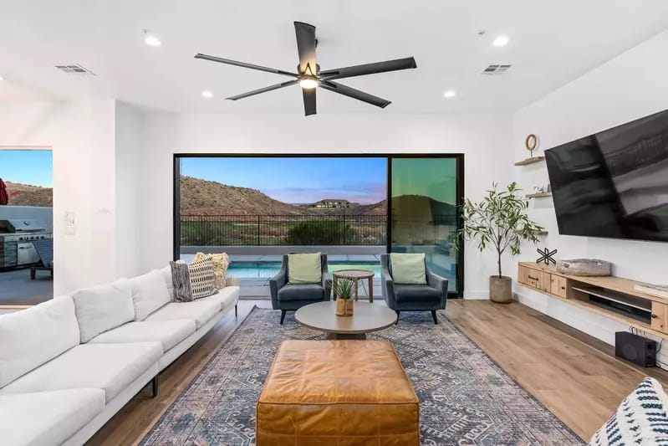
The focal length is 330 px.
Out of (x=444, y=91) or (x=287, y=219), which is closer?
(x=444, y=91)

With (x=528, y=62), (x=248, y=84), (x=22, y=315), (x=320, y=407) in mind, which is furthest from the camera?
(x=248, y=84)

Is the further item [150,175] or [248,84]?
[150,175]

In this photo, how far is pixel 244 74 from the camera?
12.6ft

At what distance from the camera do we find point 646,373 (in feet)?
9.40

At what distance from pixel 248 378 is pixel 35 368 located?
1392 millimetres

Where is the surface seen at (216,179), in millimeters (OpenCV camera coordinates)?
(-4067, -1500, 11445)

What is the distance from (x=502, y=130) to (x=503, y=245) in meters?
1.87

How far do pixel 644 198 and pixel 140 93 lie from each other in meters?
5.78

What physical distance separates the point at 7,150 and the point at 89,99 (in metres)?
1.56

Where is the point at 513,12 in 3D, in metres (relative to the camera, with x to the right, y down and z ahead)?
(1.43, -1.68, 2.64)

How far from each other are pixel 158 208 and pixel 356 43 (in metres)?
4.09

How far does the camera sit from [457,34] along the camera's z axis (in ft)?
9.80

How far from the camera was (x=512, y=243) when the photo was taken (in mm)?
5211

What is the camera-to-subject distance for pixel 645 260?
10.4 ft

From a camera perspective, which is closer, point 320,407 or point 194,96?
point 320,407

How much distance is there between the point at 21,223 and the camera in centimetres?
603

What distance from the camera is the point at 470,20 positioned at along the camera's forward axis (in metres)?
2.77

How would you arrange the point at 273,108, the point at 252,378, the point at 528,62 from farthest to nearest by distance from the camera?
the point at 273,108
the point at 528,62
the point at 252,378

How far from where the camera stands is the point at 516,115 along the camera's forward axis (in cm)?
531

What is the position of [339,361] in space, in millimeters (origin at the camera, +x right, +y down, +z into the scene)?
(33, 908, 2184)

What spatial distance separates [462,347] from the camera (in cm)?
340

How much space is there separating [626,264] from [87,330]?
4930mm
